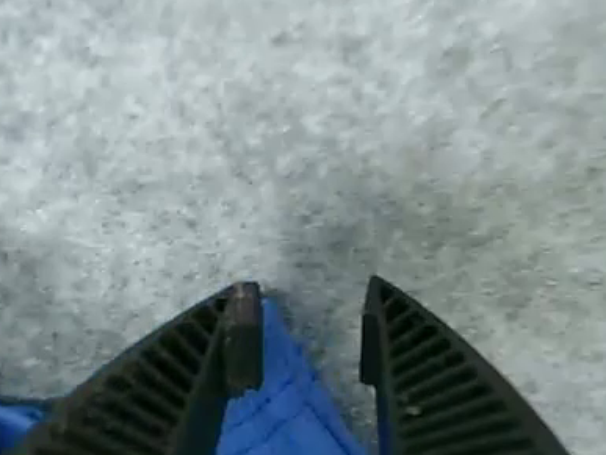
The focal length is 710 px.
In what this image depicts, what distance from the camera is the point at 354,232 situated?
0.425 ft

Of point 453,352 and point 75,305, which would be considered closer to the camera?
point 453,352

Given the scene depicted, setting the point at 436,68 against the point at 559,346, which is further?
the point at 559,346

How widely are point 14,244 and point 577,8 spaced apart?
0.342 feet

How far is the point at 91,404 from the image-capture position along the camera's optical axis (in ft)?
0.32

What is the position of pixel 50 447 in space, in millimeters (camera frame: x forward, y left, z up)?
(89, 31, -27)

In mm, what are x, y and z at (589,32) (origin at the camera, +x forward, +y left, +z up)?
(115, -46, 31)

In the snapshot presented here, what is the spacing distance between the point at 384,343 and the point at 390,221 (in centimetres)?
2.6

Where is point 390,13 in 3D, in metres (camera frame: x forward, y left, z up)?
(0.112, -0.014, 0.034)

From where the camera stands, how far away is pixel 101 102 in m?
0.12

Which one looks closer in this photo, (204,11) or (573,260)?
(204,11)

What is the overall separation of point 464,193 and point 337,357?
0.04 meters

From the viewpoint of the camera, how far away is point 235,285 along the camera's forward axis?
0.419 ft

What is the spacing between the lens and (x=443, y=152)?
0.12m

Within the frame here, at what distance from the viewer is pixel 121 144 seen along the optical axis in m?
0.12

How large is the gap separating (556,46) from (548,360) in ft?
0.21

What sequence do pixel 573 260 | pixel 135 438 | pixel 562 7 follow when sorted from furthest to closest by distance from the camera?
1. pixel 573 260
2. pixel 562 7
3. pixel 135 438

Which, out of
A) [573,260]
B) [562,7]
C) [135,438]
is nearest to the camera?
[135,438]

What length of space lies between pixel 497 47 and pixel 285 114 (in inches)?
1.42

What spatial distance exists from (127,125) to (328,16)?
0.04 m

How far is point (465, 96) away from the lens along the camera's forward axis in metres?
0.12

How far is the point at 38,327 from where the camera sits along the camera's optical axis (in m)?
0.14

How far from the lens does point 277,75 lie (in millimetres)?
116
